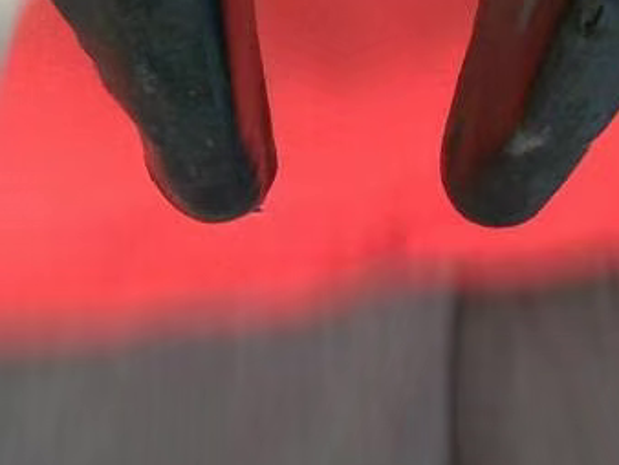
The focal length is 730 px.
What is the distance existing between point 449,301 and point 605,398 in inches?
3.43

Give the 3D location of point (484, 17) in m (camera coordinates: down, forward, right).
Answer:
(-0.025, 0.084, 0.020)

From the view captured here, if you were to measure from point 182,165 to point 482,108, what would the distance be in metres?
0.034

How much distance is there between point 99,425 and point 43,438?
0.024 m

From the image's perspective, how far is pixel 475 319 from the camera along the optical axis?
0.331m

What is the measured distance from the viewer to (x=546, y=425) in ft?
0.981

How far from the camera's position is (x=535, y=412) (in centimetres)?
30.2

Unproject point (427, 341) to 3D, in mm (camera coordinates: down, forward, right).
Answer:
(52, 343, 57)

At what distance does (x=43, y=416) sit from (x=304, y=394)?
11.4cm

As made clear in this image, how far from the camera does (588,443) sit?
28.6 centimetres

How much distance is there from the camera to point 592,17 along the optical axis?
59 millimetres

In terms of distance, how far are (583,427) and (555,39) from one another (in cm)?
25.8

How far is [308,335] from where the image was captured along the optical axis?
1.081 feet

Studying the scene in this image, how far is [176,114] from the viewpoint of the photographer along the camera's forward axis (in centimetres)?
7.0

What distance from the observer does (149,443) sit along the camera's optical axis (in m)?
0.328

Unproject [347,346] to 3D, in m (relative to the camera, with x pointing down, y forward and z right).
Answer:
(0.053, 0.335, 0.018)

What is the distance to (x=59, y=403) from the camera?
12.51 inches
